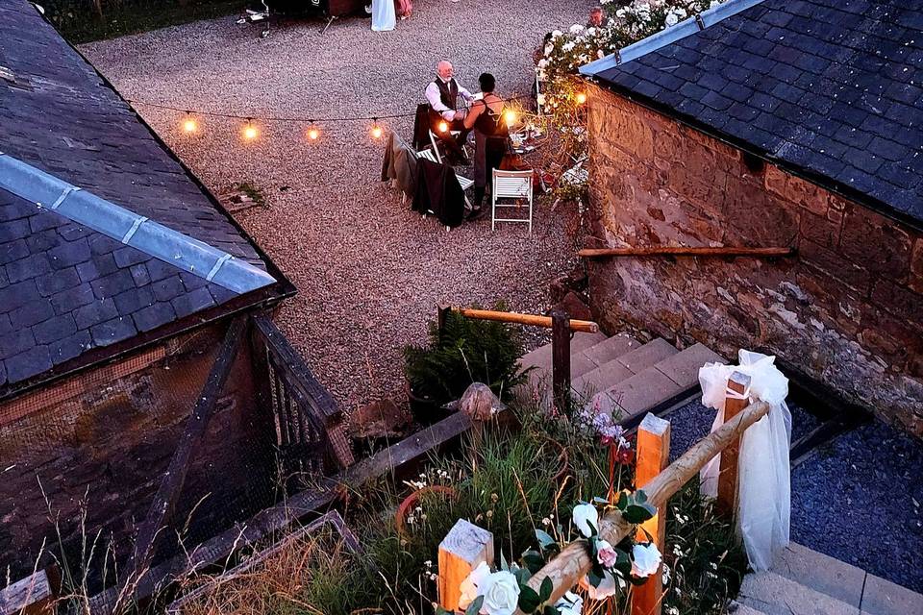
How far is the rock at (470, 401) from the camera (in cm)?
439.5
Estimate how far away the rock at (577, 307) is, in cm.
727.0
